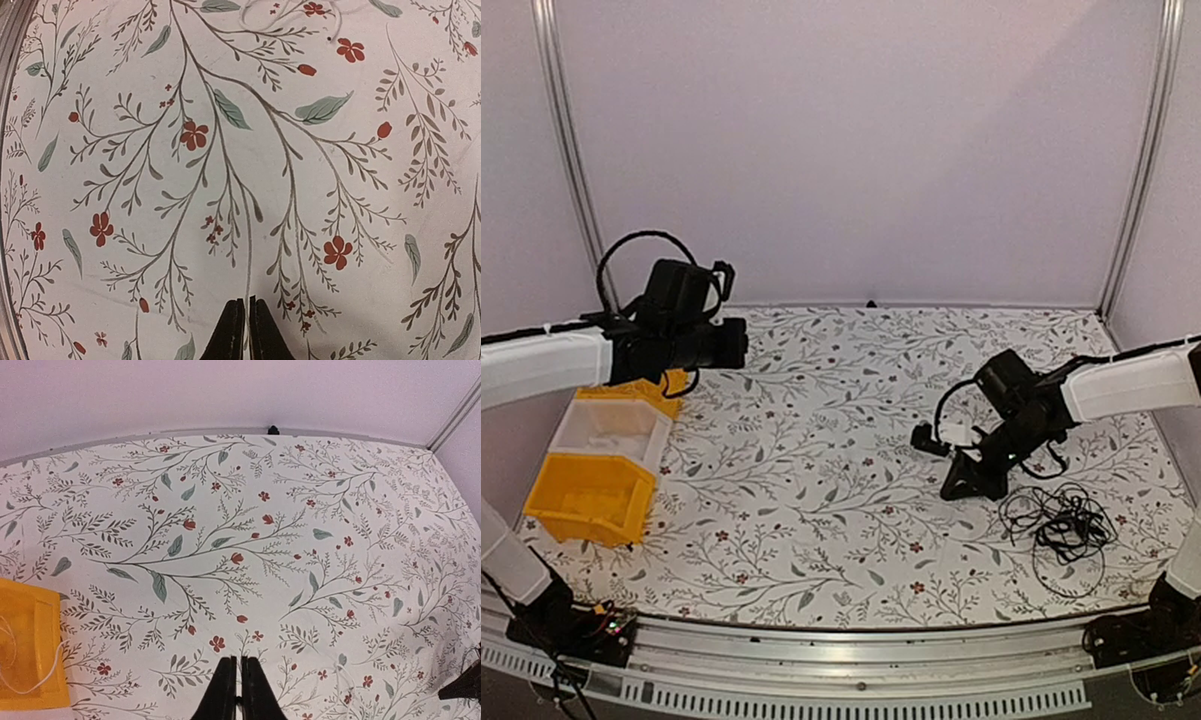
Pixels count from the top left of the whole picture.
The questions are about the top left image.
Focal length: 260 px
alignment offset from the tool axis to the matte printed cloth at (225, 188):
0.8 centimeters to the left; 3.3 centimeters up.
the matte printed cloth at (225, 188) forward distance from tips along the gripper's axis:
4.3 centimeters.
